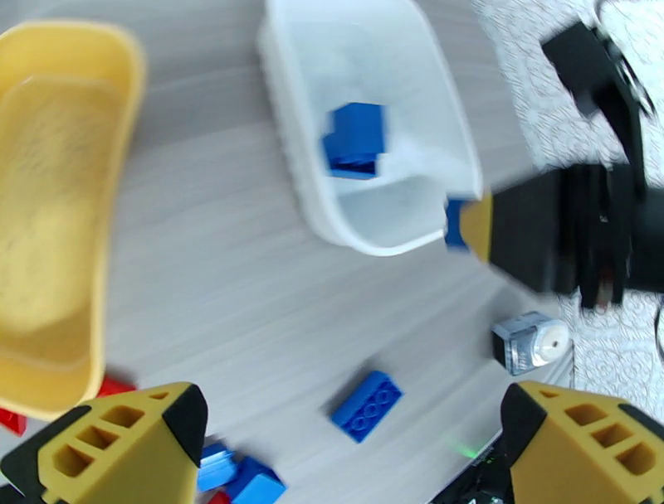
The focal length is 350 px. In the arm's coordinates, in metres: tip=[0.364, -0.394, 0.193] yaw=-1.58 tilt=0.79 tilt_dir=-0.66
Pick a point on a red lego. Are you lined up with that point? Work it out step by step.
Red lego: pixel (111, 384)
Going straight down, the gripper lands at: (218, 332)
Offset right in the picture ≈ -0.087 m
Offset up in the picture ≈ -0.040 m
Picture right, in the arm's axes = (cos(yaw), sin(yaw)) = (cos(-1.58), sin(-1.58)) = (-0.009, -1.000)
Picture up, in the arm's axes = (-sin(yaw), cos(yaw)) = (1.000, -0.009)
Move = offset right × picture right + offset up × picture up = -0.087 × (-0.009, -1.000) + (-0.040) × (1.000, -0.009) = (-0.039, 0.087) m
Target = tip + move = (0.364, -0.394) + (-0.039, 0.087) = (0.325, -0.307) m
Length of the move = √((-0.039)² + 0.087²) = 0.095 m
Lined up (within 0.02 m)? 0.095 ≥ 0.02, so no
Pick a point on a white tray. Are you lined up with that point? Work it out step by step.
White tray: pixel (330, 55)
Going straight down, the gripper lands at: (218, 332)
Offset right in the picture ≈ 0.084 m
Offset up in the picture ≈ 0.255 m
Picture right, in the arm's axes = (cos(yaw), sin(yaw)) = (cos(-1.58), sin(-1.58)) = (-0.009, -1.000)
Picture up, in the arm's axes = (-sin(yaw), cos(yaw)) = (1.000, -0.009)
Move = offset right × picture right + offset up × picture up = 0.084 × (-0.009, -1.000) + 0.255 × (1.000, -0.009) = (0.254, -0.086) m
Target = tip + move = (0.364, -0.394) + (0.254, -0.086) = (0.618, -0.480) m
Length of the move = √(0.254² + (-0.086)²) = 0.268 m
Lined up (within 0.02 m)? 0.268 ≥ 0.02, so no
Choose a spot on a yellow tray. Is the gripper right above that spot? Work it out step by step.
Yellow tray: pixel (72, 77)
Going straight down, the gripper lands at: (218, 332)
Offset right in the picture ≈ -0.147 m
Offset up in the picture ≈ 0.186 m
Picture right, in the arm's axes = (cos(yaw), sin(yaw)) = (cos(-1.58), sin(-1.58)) = (-0.009, -1.000)
Picture up, in the arm's axes = (-sin(yaw), cos(yaw)) = (1.000, -0.009)
Move = offset right × picture right + offset up × picture up = -0.147 × (-0.009, -1.000) + 0.186 × (1.000, -0.009) = (0.187, 0.145) m
Target = tip + move = (0.364, -0.394) + (0.187, 0.145) = (0.551, -0.249) m
Length of the move = √(0.187² + 0.145²) = 0.237 m
Lined up (within 0.02 m)? 0.237 ≥ 0.02, so no
